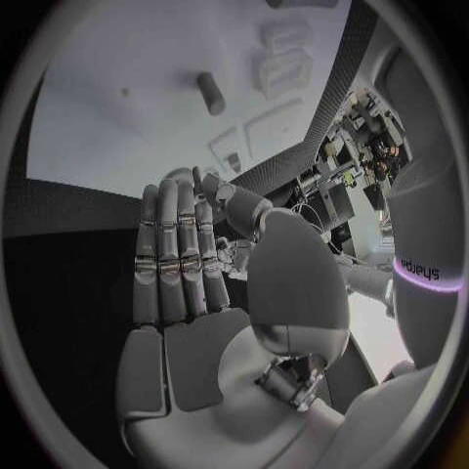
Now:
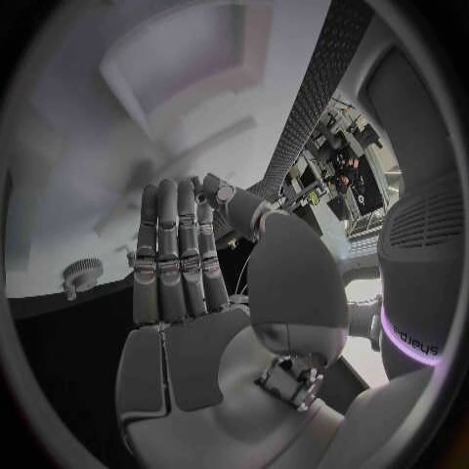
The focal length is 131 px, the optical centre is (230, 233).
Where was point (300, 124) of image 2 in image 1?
[329, 105]
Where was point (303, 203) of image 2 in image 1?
[337, 182]
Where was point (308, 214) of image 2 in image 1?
[341, 193]
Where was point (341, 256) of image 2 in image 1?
[372, 248]
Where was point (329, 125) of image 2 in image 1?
[368, 107]
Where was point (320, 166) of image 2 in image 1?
[358, 148]
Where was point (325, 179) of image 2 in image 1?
[363, 163]
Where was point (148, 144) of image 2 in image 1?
[257, 103]
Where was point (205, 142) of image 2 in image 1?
[279, 108]
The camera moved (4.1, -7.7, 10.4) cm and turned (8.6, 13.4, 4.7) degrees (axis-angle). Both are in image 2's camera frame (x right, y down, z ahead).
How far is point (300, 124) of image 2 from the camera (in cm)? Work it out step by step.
Match in image 1: (329, 105)
Lens distortion: too large to triangulate
Estimated depth ≈ 14.7 cm
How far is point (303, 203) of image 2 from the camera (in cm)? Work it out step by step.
Match in image 1: (337, 182)
Lens distortion: too large to triangulate
Estimated depth ≈ 120.9 cm
